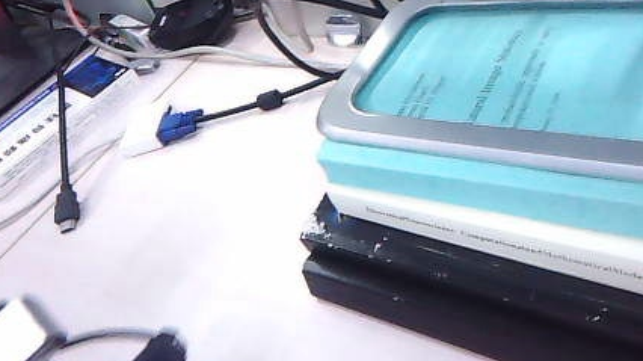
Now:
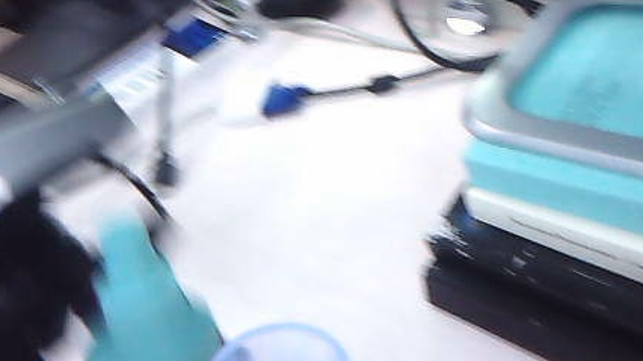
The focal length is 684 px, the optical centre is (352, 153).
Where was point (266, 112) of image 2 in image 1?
[164, 139]
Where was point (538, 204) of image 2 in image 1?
[385, 193]
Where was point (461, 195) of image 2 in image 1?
[326, 193]
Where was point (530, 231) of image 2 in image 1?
[383, 217]
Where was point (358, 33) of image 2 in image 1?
[246, 55]
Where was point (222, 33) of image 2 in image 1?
[121, 69]
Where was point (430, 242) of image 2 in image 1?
[304, 239]
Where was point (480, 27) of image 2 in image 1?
[354, 38]
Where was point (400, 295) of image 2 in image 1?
[288, 293]
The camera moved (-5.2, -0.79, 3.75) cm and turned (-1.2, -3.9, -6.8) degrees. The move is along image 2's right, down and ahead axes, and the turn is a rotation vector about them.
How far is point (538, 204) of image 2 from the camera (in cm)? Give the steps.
Match in image 1: (385, 193)
Lens distortion: small
With the camera's turn undone = (385, 193) rotated by (1.2, 3.9, 6.8) degrees = (428, 185)
Disparity in x = 428 − 538 = -110 px
Pixels from centre = 428 − 352 = 76 px
Depth = (focal length × move right − pixels from centre × move ahead) / disparity = (684 × (-5.2) − 76 × 3.75) / (-110) = (-3556.8 − 285) / (-110) = -3841.8 / (-110) = 34.9 cm
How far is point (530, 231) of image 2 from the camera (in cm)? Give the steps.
Match in image 1: (383, 217)
Lens distortion: small
With the camera's turn undone = (383, 217) rotated by (1.2, 3.9, 6.8) degrees = (423, 209)
Disparity in x = 423 − 530 = -107 px
Pixels from centre = 423 − 352 = 71 px
Depth = (focal length × move right − pixels from centre × move ahead) / disparity = (684 × (-5.2) − 71 × 3.75) / (-107) = (-3556.8 − 266.25) / (-107) = -3823.05 / (-107) = 35.7 cm
